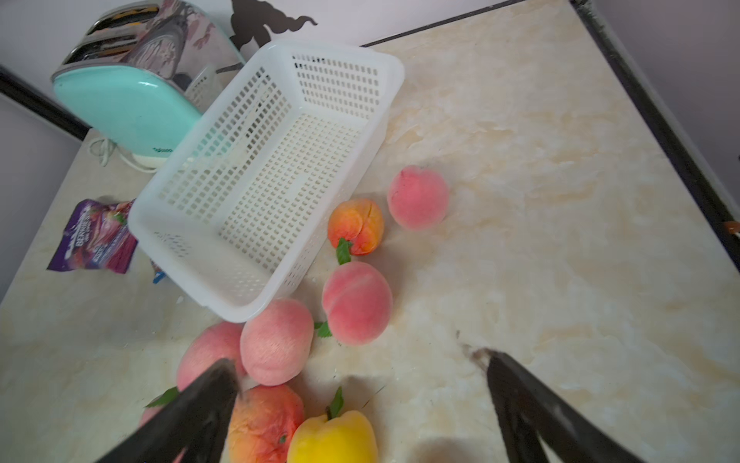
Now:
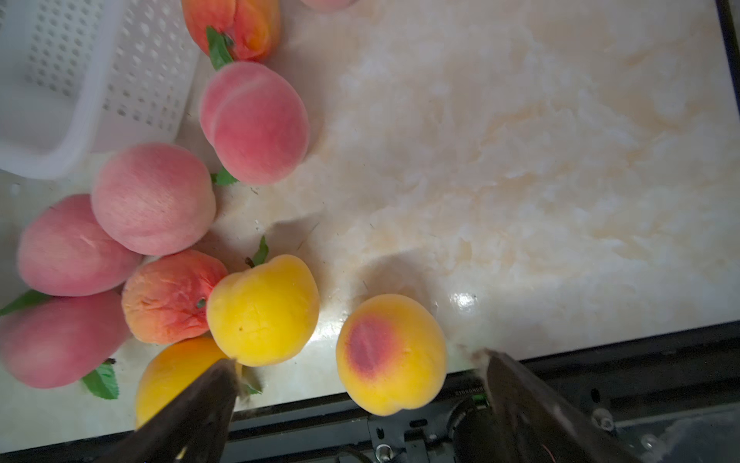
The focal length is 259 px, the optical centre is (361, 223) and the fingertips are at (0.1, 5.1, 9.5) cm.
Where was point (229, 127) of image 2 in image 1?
[343, 308]
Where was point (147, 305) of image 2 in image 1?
[251, 430]
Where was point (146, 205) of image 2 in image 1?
[276, 348]
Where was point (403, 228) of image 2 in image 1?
[460, 413]
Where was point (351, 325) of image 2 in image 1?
out of view
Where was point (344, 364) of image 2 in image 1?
out of view
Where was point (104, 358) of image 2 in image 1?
out of view
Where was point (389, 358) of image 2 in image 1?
out of view
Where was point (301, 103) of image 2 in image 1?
[390, 294]
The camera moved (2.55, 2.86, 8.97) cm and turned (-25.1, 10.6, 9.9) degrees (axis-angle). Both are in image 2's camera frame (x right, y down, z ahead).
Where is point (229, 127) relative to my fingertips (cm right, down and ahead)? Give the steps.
Match in image 1: (343, 308)
Lens distortion: small
With the camera's turn undone = (343, 308) rotated by (25.1, -10.6, -9.9) degrees = (300, 198)
Disparity in x = 300 - 229 = 71 px
Pixels from centre = 300 - 361 = -61 px
Depth = (focal length * move right - pixels from centre * move ahead) / disparity = (259 * 2.55 - (-61) * 8.97) / 71 = (660.45 - (-547.17)) / 71 = 1207.62 / 71 = 17.0 cm
Right of the camera ~ -8.7 cm
Down from the camera ~ -5.9 cm
Offset = (right, down, depth) - fingertips = (-8.7, -5.9, 17.0) - (0.1, 5.1, 9.5) = (-8.8, -11.0, 7.5) cm
Between the fingers? no
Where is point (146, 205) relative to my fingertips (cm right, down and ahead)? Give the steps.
Match in image 1: (276, 348)
Lens distortion: small
With the camera's turn undone = (276, 348) rotated by (25.1, -10.6, -9.9) degrees = (245, 246)
Disparity in x = 245 - 146 = 99 px
Pixels from centre = 245 - 361 = -116 px
Depth = (focal length * move right - pixels from centre * move ahead) / disparity = (259 * 2.55 - (-116) * 8.97) / 99 = (660.45 - (-1040.52)) / 99 = 1700.97 / 99 = 17.2 cm
Right of the camera = (x - centre x) * depth / focal length = (146 - 361) * 17.2 / 259 = -14.3 cm
Down from the camera = (y - centre y) * depth / focal length = (205 - 223) * 17.2 / 259 = -1.2 cm
Offset = (right, down, depth) - fingertips = (-14.3, -1.2, 17.2) - (0.1, 5.1, 9.5) = (-14.4, -6.3, 7.7) cm
Between the fingers? no
